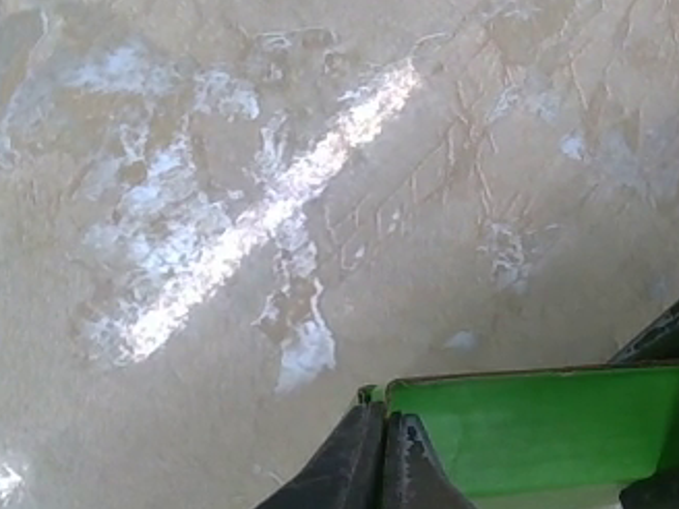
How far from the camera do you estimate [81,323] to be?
9.24 inches

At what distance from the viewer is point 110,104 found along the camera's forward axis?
24.8cm

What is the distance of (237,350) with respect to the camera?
0.238m

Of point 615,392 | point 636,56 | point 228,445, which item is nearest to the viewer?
point 615,392

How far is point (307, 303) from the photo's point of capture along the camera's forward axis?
243 mm

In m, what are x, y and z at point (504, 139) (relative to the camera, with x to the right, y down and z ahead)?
(0.054, -0.037, 0.261)

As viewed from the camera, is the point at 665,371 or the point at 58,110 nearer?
the point at 665,371

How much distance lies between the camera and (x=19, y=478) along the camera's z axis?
0.737ft

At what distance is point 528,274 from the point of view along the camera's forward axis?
0.832 ft

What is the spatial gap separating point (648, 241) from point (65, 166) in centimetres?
18.4

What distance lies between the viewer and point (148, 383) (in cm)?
23.3

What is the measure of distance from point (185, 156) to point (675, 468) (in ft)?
0.533

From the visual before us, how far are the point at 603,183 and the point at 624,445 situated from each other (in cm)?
12.4

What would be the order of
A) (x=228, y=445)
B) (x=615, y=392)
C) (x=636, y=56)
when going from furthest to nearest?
(x=636, y=56) → (x=228, y=445) → (x=615, y=392)

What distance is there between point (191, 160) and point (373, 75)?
0.063 metres

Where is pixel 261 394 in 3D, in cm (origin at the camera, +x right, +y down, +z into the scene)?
(-2.2, 4.1, 23.6)

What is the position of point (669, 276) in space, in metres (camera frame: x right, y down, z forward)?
(0.110, 0.007, 0.259)

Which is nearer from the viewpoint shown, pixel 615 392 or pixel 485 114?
pixel 615 392

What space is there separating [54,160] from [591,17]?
18.0cm

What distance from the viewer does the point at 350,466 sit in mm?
109

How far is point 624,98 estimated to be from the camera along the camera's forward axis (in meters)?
0.270

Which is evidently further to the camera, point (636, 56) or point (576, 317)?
point (636, 56)

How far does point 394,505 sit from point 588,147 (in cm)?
19.8
